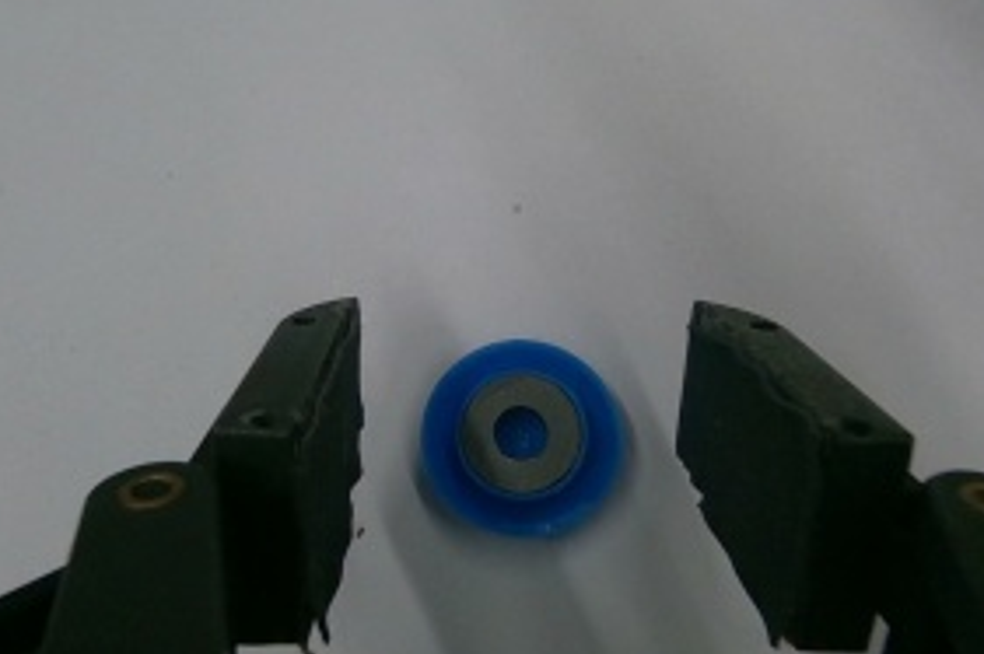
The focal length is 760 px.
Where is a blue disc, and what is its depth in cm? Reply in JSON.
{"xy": [534, 484], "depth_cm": 11.3}
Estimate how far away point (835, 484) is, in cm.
6.6
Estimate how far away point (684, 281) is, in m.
0.127
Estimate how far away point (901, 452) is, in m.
0.065
